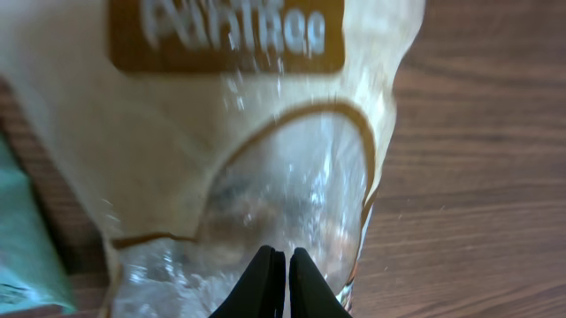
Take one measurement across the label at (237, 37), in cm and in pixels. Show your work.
Physical span: about 8.4 cm
Edge pixels: (110, 37), (342, 37)
Apparent span = 342 - 110 = 232 px
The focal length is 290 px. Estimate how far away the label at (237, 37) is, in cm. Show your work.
Depth = focal length * physical span / apparent span = 290 * 8.4 / 232 = 10.5 cm
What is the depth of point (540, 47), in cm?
13.9
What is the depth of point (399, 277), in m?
0.181
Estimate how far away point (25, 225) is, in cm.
10.4
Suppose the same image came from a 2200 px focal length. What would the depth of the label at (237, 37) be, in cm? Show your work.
Depth = focal length * physical span / apparent span = 2200 * 8.4 / 232 = 79.7 cm
